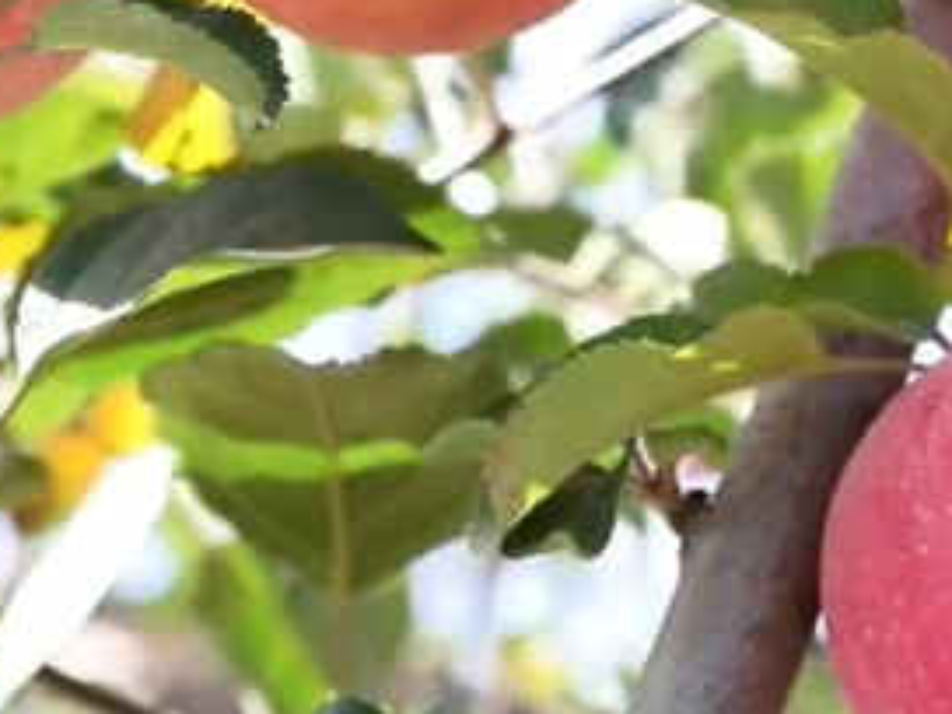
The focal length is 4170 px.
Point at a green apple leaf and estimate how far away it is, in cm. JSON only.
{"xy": [225, 271], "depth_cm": 53.3}
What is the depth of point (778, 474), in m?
0.556
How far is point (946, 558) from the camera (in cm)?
51.8
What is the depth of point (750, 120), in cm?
82.1
